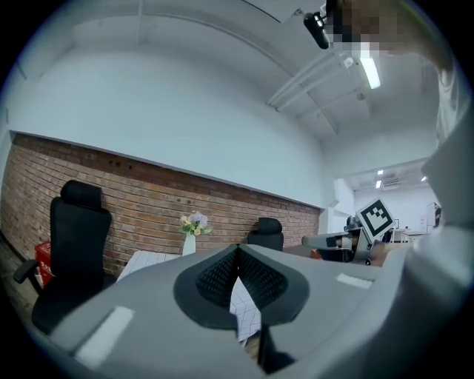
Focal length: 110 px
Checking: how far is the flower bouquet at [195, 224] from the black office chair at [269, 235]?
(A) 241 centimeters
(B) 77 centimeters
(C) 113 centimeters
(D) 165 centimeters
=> B
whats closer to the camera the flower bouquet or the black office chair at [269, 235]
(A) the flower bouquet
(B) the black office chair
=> A
